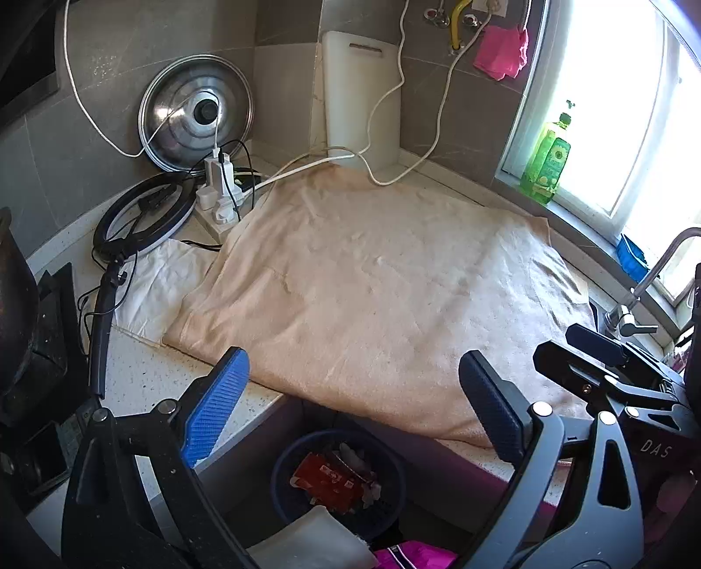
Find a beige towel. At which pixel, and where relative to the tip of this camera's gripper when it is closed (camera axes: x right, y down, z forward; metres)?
(373, 285), offset (0.029, -0.023, 0.246)

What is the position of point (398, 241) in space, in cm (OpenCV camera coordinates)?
(7.9, -6.0, 45.7)

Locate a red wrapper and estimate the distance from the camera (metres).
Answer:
[324, 477], 0.486 metres

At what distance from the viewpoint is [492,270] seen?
0.421m

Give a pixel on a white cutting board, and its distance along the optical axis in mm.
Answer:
(363,96), 515 mm

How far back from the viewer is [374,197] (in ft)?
1.799

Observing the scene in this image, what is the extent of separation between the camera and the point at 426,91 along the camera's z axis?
57.2cm

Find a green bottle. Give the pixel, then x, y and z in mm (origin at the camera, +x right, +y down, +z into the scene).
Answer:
[547, 158], at (462, -281, 469)

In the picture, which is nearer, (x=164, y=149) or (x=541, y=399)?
(x=541, y=399)

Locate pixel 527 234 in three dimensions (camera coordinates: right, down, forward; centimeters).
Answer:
(40.8, -9.9, 52.8)

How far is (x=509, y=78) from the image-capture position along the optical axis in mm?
419

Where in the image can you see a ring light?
(145, 218)

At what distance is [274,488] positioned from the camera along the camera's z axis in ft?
1.218

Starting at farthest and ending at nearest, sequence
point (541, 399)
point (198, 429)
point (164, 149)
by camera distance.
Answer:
point (164, 149)
point (541, 399)
point (198, 429)

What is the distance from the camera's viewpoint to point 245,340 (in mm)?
282

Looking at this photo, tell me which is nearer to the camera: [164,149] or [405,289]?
[405,289]

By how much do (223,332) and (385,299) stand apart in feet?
0.696

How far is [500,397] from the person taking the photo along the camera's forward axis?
0.075 meters

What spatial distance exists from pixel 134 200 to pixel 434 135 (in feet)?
2.509

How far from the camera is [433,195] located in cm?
57.8

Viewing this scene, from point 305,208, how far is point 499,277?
0.366 metres

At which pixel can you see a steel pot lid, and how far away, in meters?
(197, 114), 0.440 meters

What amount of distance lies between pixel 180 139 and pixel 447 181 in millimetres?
681
